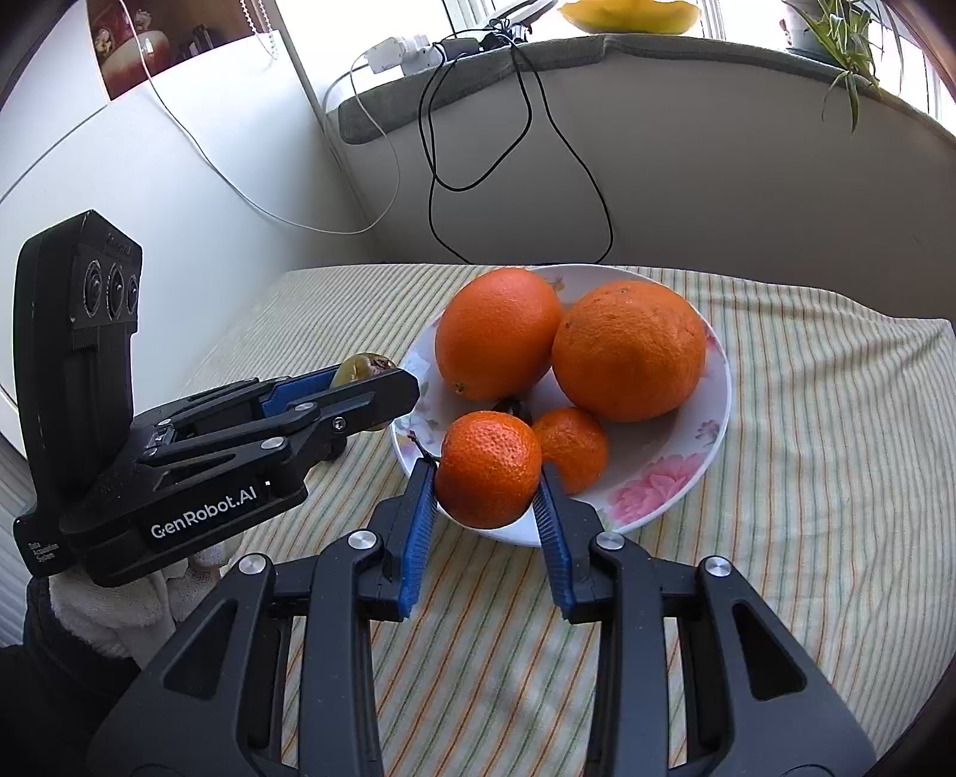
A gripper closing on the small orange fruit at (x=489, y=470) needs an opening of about 30 millimetres.
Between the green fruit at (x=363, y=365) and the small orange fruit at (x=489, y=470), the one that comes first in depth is the small orange fruit.
